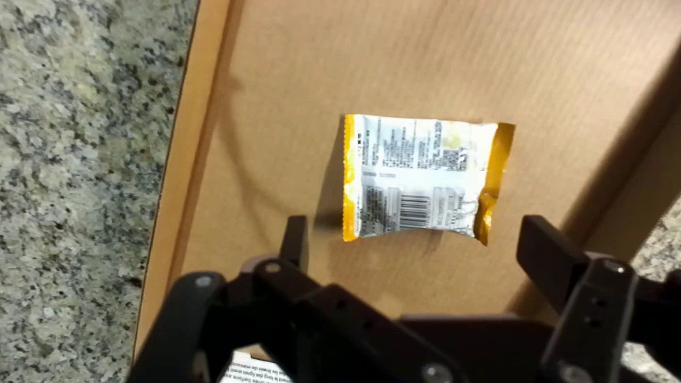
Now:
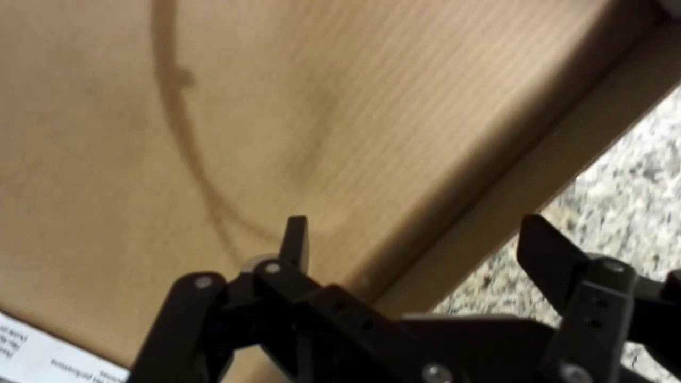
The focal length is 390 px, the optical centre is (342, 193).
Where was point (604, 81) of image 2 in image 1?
out of view
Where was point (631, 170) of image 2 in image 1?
out of view
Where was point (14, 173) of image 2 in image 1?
hidden
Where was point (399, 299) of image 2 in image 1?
hidden
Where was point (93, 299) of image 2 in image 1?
hidden
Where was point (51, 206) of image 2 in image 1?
hidden
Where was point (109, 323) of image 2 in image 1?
hidden
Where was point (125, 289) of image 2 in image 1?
hidden
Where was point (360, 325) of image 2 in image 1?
on the gripper
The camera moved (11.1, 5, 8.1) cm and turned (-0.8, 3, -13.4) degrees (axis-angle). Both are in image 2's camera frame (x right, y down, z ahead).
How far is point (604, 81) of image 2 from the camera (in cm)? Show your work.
Match in image 1: out of view, so can't triangulate
Estimated depth ≈ 21.1 cm
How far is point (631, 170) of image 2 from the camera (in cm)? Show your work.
Match in image 1: out of view, so can't triangulate
Estimated depth ≈ 24.1 cm
